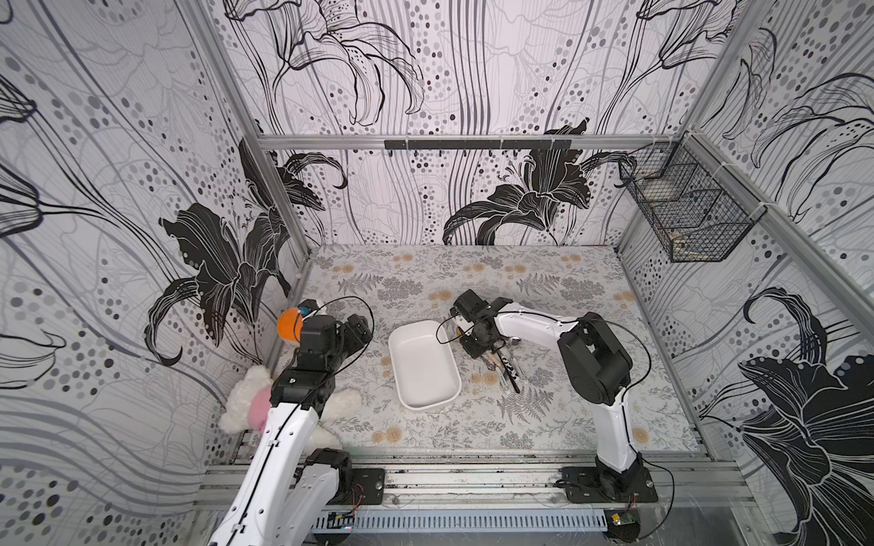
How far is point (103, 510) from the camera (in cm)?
55.2
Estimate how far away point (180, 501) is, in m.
0.71
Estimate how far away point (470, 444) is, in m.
0.82
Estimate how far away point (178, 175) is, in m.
0.68
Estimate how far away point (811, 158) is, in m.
0.62
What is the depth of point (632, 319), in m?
1.04
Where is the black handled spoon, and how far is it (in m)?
(516, 386), 0.900 m
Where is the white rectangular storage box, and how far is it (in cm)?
(425, 365), 94.0 cm
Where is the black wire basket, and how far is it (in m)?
(688, 198), 0.911 m
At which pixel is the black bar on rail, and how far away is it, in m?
(389, 144), 0.923 m
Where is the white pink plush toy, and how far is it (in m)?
(251, 398), 0.785 m
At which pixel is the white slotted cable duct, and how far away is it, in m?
(467, 518), 0.718 m
